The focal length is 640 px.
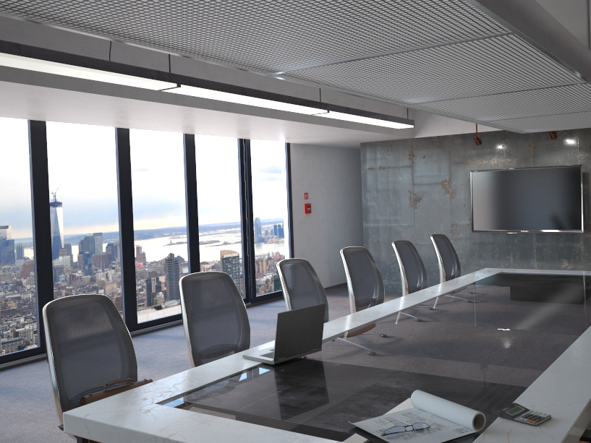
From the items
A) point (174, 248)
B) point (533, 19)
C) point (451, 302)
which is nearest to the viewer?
point (533, 19)

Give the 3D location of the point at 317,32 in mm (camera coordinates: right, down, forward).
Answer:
(94, -790, 2659)

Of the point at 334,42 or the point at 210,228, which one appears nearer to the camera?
the point at 334,42

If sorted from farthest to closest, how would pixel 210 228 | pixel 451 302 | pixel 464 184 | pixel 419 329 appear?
pixel 464 184
pixel 210 228
pixel 451 302
pixel 419 329

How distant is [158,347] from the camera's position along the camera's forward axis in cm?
732

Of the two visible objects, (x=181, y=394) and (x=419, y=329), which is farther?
(x=419, y=329)

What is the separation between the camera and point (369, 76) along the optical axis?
3.67 meters

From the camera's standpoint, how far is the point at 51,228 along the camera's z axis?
718 cm

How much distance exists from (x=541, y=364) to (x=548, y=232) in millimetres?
6387

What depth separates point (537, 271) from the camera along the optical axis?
22.2 ft

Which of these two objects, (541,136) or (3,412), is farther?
(541,136)

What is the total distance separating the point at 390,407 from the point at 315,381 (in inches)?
20.3

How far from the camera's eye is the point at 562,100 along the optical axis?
4893 mm

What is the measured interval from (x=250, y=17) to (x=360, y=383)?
171 cm

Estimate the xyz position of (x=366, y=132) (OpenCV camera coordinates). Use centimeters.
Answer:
(102, -128, 920)

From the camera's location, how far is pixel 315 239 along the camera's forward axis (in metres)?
11.3

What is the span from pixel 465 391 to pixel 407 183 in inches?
309

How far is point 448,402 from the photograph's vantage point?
8.06 ft

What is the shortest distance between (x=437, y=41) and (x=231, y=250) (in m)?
7.06

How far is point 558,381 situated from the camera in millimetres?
2881

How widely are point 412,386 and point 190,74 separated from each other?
13.9ft

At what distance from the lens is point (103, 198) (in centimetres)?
774

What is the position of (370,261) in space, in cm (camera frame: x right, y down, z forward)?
(69, 37, 588)
